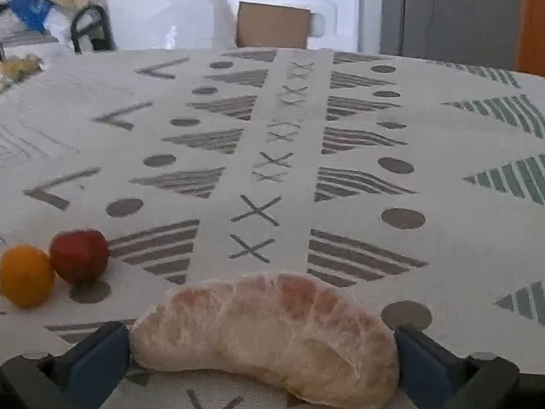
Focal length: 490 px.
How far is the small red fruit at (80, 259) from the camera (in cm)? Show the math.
Real span ≈ 2.1 cm
Endpoints: (75, 231), (84, 282)
Span in pixels = √((84 − 75)² + (282 − 231)²) = 52 px
Distance from the camera = focal length × real span / span in pixels = 490 × 2.1 / 52 = 19.8 cm
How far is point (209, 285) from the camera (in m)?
0.160
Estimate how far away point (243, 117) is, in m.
0.297
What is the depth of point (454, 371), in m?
0.098
